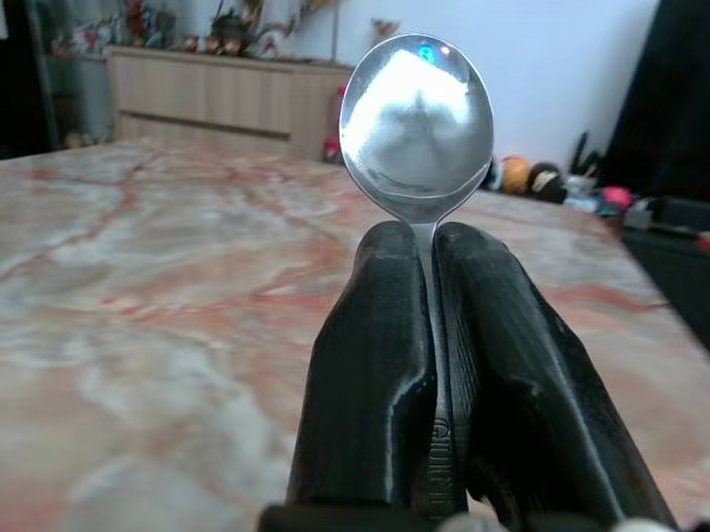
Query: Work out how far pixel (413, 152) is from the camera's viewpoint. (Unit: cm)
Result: 11.5
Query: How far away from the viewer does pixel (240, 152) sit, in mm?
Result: 897
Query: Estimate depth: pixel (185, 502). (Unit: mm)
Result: 199
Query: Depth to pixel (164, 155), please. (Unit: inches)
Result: 32.8
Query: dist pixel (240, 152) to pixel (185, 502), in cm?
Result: 78.3
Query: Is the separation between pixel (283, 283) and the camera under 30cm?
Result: no
